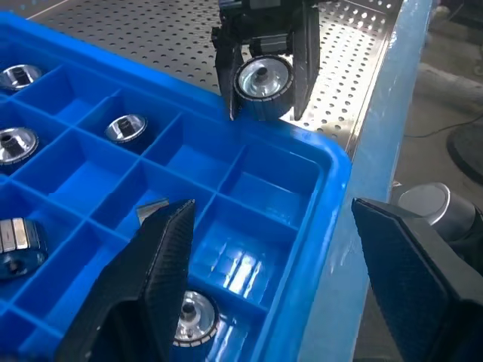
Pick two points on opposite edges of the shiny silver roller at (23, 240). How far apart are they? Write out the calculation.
Physical size ≈ 3.3 cm
Edges: (23, 219), (23, 274)
Apparent size = 274 - 219 = 55 px
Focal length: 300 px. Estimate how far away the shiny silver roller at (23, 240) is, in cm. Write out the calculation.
Depth = focal length · physical size / apparent size = 300 · 3.3 / 55 = 18.0 cm
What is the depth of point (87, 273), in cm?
17.9
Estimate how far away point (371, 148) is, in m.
0.284
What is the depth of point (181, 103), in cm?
22.0
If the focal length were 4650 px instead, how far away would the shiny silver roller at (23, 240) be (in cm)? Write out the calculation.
Depth = focal length · physical size / apparent size = 4650 · 3.3 / 55 = 279.0 cm
